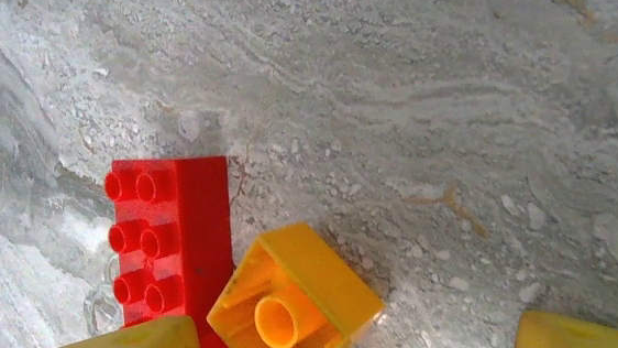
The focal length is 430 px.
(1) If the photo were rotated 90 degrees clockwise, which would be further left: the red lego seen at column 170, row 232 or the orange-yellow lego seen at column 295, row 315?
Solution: the orange-yellow lego
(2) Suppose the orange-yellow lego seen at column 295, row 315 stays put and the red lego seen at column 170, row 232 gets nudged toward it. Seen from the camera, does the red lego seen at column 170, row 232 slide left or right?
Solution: right
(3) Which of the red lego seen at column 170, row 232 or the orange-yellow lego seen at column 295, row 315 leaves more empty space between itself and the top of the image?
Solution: the orange-yellow lego
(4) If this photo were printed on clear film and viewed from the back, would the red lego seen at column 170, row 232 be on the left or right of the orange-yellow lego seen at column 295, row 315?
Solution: right
